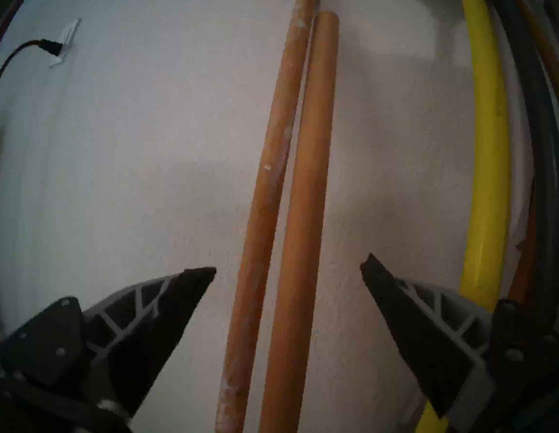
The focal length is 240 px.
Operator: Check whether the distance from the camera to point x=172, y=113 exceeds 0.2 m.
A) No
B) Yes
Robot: B
